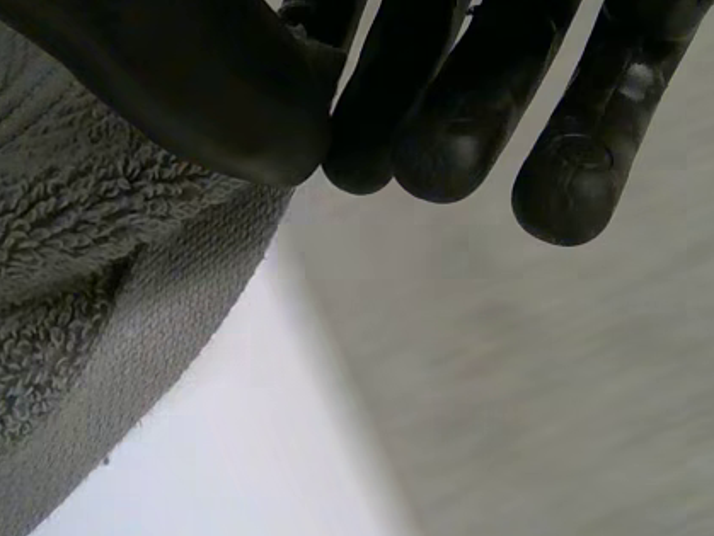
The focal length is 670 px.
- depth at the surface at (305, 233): 58.2 centimetres
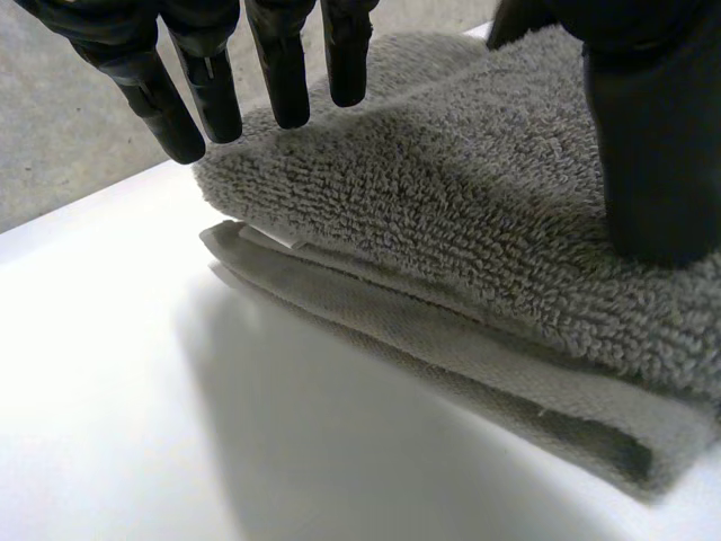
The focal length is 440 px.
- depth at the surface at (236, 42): 55.4 centimetres
